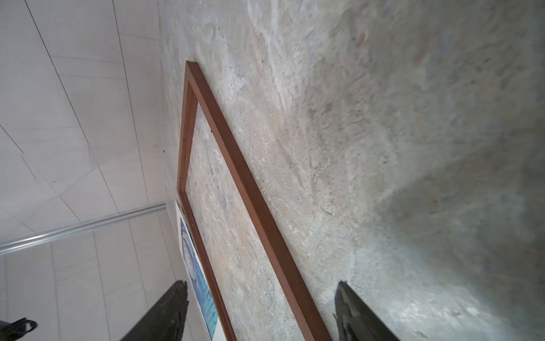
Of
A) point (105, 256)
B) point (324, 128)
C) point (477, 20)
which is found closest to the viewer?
point (477, 20)

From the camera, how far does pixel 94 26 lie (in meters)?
0.379

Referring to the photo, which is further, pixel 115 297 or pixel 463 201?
pixel 115 297

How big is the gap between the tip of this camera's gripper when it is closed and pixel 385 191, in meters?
0.081

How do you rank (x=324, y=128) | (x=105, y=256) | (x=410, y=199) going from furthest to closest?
(x=105, y=256) > (x=324, y=128) > (x=410, y=199)

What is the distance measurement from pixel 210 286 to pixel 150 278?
591mm

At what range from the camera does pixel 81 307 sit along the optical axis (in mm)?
732

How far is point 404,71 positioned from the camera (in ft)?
0.278

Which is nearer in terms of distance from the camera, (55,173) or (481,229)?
(481,229)

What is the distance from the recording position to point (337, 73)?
0.109m

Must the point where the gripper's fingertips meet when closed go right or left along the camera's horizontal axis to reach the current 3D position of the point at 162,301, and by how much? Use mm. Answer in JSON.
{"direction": "left", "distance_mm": 40}

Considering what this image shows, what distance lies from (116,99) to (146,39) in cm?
17.0

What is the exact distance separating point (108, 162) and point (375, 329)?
822 millimetres

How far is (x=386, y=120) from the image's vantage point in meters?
0.094

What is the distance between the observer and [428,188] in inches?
3.39

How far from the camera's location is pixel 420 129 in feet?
0.276

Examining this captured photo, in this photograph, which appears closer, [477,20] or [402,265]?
[477,20]

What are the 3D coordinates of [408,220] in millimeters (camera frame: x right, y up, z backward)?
(73, -17, -95)

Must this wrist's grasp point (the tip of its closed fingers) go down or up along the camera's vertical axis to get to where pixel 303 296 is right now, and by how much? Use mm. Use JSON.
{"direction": "down", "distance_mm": 42}

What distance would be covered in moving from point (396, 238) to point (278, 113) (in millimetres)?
114

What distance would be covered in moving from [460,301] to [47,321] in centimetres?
113.7

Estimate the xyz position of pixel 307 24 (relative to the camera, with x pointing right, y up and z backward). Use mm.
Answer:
(28, 93, -118)

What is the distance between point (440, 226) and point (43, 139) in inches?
30.74

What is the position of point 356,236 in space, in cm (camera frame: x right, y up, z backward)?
(5.9, -3.1, -12.1)

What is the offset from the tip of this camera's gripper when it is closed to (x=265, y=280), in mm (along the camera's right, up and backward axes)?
(4, -60, -140)

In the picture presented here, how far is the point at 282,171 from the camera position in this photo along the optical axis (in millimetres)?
167

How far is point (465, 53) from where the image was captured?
70mm
